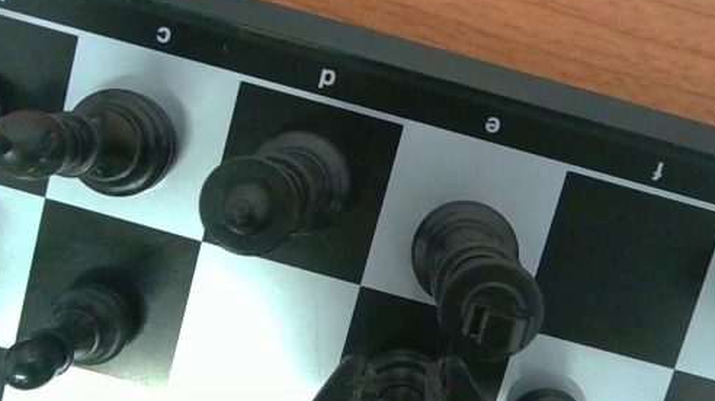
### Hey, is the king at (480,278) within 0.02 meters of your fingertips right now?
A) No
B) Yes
A

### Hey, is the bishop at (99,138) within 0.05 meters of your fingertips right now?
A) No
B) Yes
A

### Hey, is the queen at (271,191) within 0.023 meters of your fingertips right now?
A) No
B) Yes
A

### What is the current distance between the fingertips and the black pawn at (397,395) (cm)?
0.5 centimeters

